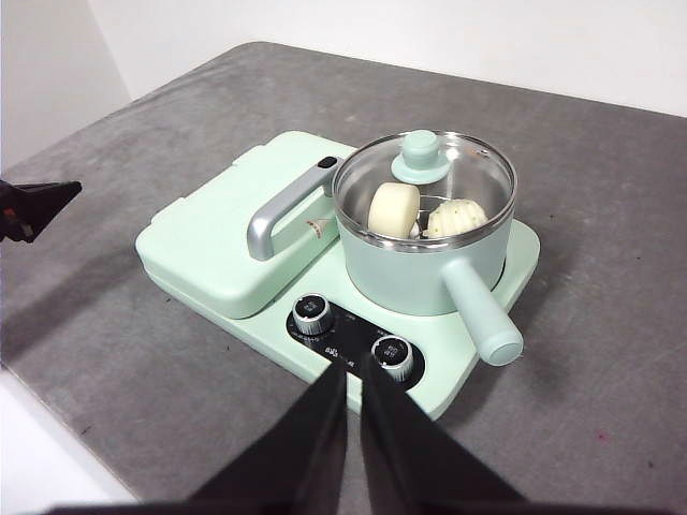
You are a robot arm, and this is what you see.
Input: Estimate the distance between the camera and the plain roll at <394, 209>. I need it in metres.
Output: 0.435 m.
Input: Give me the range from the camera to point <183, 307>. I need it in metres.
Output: 0.541 m.
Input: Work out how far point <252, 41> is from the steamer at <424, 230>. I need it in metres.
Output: 0.865 m.
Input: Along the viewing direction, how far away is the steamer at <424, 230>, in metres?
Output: 0.452 m.
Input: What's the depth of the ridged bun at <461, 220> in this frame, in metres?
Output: 0.415 m.
